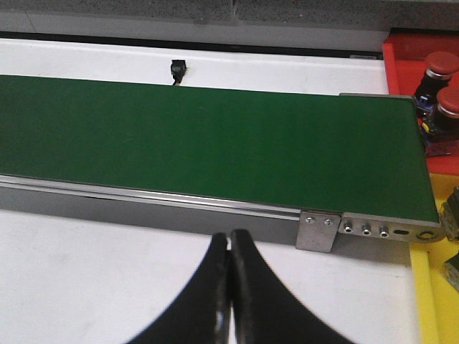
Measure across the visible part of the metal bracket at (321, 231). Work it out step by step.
Actual size ≈ 3.2 cm
Opposite edges: (299, 228), (335, 233)
Apparent size = sqrt((335 - 299)^2 + (233 - 228)^2) = 36 px
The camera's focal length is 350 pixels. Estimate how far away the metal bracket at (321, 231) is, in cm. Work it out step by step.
Depth = focal length * actual size / apparent size = 350 * 3.2 / 36 = 31.1 cm
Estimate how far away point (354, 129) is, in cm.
34.9
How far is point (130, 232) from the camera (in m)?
0.374
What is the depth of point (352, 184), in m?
0.309
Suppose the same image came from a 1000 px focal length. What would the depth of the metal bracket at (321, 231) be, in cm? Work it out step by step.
Depth = focal length * actual size / apparent size = 1000 * 3.2 / 36 = 88.9 cm
